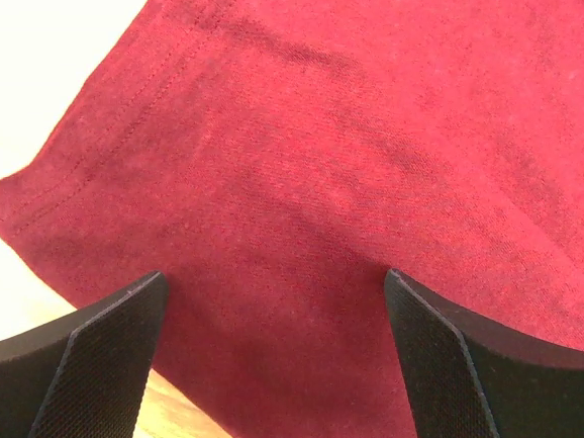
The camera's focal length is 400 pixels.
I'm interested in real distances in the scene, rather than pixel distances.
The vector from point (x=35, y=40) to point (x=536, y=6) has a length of 19.0 cm.
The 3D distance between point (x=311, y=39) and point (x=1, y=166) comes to 13.3 cm.
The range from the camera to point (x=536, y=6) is 14.4 cm.
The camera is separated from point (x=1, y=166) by 15.8 cm.
